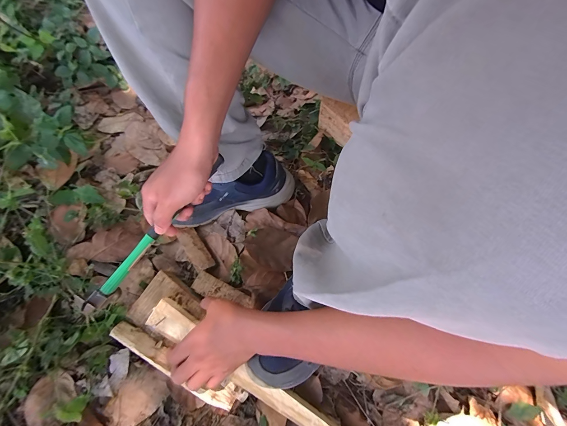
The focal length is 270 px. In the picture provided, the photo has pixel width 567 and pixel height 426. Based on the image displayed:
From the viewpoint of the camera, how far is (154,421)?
0.398 metres

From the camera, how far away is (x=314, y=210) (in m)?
0.536

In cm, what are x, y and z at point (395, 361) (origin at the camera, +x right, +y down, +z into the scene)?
(9.5, 12.6, 23.3)

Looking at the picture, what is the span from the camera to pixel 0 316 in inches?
17.34

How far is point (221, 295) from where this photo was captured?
45.6 cm

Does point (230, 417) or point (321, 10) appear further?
point (230, 417)

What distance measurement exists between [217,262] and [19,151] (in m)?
0.430

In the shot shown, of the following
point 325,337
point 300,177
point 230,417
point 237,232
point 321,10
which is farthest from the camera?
point 300,177

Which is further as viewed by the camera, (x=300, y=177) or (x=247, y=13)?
(x=300, y=177)

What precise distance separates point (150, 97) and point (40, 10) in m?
0.729

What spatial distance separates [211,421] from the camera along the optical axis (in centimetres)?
40.8

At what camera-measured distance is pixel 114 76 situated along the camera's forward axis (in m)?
0.666

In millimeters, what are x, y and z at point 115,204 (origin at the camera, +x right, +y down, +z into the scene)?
(-335, -18, 546)

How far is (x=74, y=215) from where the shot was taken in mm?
469

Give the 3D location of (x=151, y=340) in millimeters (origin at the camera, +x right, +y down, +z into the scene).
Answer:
(-202, 196, 421)

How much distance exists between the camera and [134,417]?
394 mm

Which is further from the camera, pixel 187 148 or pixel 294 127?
pixel 294 127

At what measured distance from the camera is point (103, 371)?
1.352ft

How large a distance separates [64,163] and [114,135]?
119 mm

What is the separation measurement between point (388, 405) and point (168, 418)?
0.325 metres

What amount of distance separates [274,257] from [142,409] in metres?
0.293

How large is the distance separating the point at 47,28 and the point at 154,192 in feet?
2.125

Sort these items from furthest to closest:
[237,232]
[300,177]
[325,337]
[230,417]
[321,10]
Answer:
[300,177], [237,232], [230,417], [321,10], [325,337]
